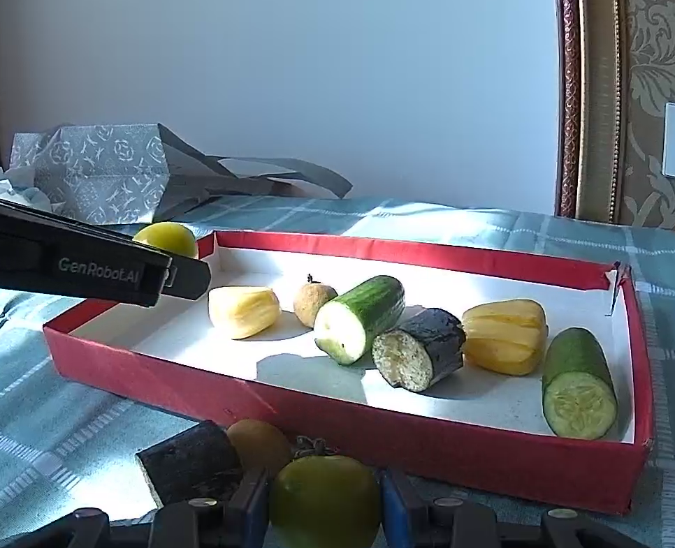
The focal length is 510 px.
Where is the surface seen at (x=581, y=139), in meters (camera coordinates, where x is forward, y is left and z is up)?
(0.554, -0.284, 0.166)

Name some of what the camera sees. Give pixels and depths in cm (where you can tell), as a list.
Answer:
- tomato [165, 238]
- dark eggplant chunk [193, 465]: 17.2 cm
- small brown fruit [316, 301]: 30.8 cm

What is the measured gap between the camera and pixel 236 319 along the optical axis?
0.304 metres

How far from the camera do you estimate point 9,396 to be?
269 millimetres

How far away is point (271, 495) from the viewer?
0.408ft

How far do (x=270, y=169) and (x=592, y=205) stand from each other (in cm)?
39.1

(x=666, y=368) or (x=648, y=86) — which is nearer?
(x=666, y=368)

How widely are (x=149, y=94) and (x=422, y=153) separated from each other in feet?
1.692

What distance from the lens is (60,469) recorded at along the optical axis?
0.209 metres

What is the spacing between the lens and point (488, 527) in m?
0.080

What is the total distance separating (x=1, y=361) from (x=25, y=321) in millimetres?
64

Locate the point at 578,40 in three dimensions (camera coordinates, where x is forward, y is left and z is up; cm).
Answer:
(51.6, -27.4, 27.8)

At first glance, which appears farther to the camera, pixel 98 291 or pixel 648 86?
pixel 648 86

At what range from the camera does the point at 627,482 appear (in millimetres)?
155

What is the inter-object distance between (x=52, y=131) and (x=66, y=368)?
1.573ft

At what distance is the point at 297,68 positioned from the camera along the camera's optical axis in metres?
0.763

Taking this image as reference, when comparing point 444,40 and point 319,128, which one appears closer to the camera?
point 444,40

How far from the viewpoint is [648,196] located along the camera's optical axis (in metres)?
0.552
